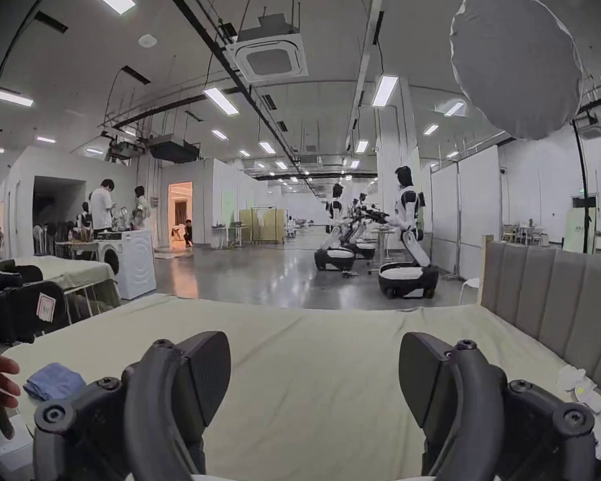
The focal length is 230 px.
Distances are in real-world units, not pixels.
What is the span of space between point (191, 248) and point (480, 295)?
7973 mm

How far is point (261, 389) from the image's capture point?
1.737 ft

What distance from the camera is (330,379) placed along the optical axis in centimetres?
56.9

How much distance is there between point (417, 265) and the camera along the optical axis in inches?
97.13

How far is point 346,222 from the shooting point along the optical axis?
3.883m

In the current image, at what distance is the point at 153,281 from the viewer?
273.4 cm

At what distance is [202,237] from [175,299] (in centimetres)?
652.9

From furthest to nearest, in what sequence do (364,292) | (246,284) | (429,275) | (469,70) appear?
1. (246,284)
2. (364,292)
3. (429,275)
4. (469,70)

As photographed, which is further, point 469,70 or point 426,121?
point 426,121

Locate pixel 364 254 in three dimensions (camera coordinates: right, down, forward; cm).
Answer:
(141.4, 32.0, 485.5)

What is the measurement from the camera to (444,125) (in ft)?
22.776

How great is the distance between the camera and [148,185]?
6761mm

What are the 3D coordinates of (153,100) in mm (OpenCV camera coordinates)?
(-4572, -4204, 5087)

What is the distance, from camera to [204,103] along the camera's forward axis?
6.545 metres

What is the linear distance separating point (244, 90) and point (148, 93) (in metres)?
4.057

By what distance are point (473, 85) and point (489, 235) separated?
34.59 inches

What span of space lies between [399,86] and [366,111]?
1.483 m

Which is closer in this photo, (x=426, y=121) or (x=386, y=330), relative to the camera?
(x=386, y=330)

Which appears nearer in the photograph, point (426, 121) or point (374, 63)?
point (374, 63)

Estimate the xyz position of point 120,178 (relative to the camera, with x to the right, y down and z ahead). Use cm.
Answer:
(-642.0, -213.0, 620.9)

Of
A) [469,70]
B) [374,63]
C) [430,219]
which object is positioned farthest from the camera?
[374,63]

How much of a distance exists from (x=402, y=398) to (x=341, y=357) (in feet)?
0.858

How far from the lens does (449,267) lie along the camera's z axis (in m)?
3.108
